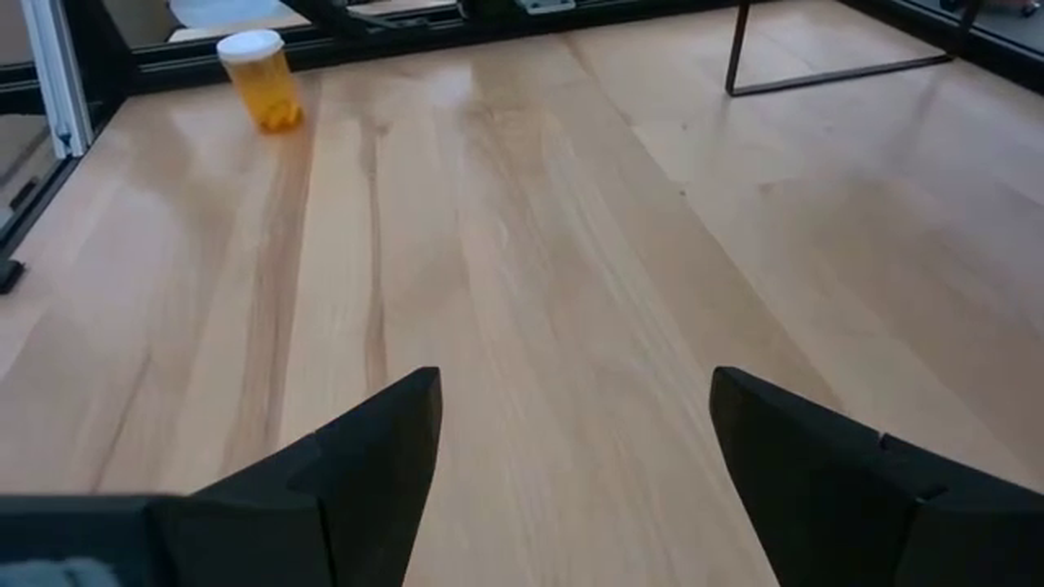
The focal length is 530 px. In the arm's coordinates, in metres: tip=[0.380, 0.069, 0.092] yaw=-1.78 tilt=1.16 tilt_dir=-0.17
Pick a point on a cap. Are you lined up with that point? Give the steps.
Cap: at (252, 46)
Going straight down, the gripper lands at: (582, 562)
Gap right in the image ≈ -0.213 m
Gap up in the image ≈ 0.335 m
Image right, in the arm's axes = (cos(yaw), sin(yaw)) = (cos(-1.78), sin(-1.78)) = (-0.208, -0.978)
Image up, in the arm's axes = (-sin(yaw), cos(yaw)) = (0.978, -0.208)
Move = gap right · image right + gap up · image up = -0.213 · (-0.208, -0.978) + 0.335 · (0.978, -0.208) = (0.372, 0.139) m
Target = tip + move = (0.380, 0.069) + (0.372, 0.139) = (0.752, 0.208) m
Distance to move = √(0.372² + 0.139²) = 0.397 m
Lined up (within 0.02 m)? 0.397 ≥ 0.02, so no
